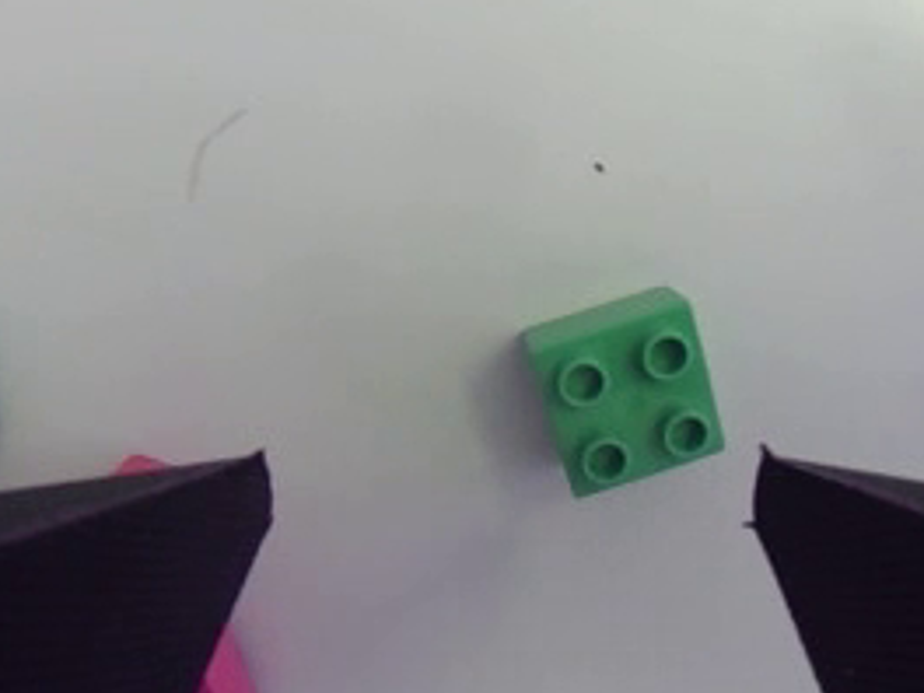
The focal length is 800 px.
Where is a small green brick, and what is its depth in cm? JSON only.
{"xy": [617, 400], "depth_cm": 14.7}
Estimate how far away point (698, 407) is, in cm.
14.7
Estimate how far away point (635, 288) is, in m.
0.16
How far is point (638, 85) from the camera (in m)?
0.16
